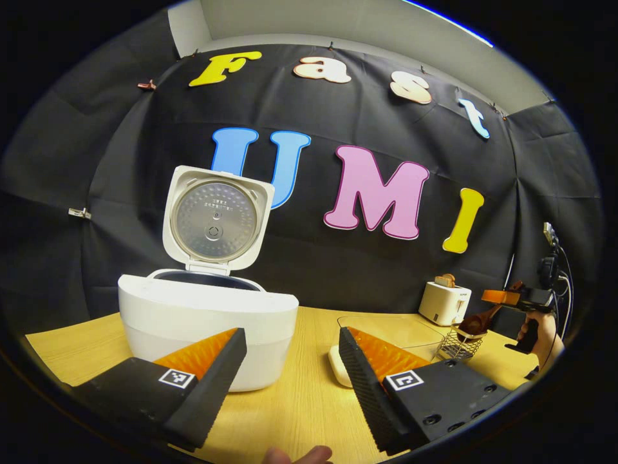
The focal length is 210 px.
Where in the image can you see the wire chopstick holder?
(458, 345)

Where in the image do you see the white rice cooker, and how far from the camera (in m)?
[209,319], 0.183 m

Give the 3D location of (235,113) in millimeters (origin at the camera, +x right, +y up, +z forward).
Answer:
(-261, 499, 608)

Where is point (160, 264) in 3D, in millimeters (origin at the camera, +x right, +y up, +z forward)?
(-607, -149, 678)

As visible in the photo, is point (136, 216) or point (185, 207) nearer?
point (185, 207)

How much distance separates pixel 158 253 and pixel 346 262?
2.438 ft

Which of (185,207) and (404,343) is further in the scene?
(404,343)

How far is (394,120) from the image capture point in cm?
62.4

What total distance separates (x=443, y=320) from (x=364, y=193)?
0.654 metres

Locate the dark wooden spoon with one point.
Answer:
(474, 322)

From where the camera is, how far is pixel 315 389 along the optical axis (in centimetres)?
26.4

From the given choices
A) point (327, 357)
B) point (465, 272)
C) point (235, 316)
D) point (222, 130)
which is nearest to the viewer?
point (235, 316)

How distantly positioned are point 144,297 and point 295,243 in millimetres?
541

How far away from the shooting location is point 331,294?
0.726m

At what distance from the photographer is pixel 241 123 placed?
61.4cm

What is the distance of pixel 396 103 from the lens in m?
0.609

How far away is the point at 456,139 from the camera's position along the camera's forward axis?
0.623 meters

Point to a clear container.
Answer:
[399,332]

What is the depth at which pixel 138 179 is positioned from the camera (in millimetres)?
608

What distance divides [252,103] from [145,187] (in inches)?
22.18

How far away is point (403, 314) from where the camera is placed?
0.770 meters
